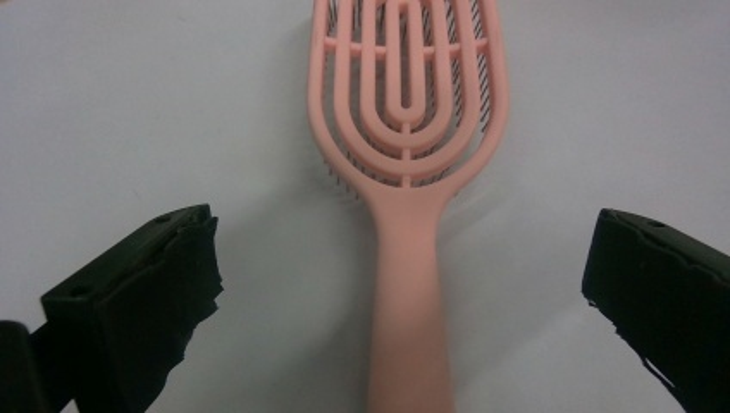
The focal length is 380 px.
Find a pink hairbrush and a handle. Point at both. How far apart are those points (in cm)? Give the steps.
Pink hairbrush: at (412, 88), depth: about 13.8 cm
Handle: at (408, 389), depth: about 10.6 cm
Gap in the image plane: about 9.6 cm
Depth gap = 13.8 - 10.6 = 3.2 cm
Straight-line distance = sqrt(gap in the image plane^2 + depth gap^2) = sqrt(9.6^2 + 3.2^2) = 10.1 cm
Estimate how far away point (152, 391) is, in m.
0.067
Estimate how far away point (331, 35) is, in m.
0.146
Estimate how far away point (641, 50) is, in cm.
17.7
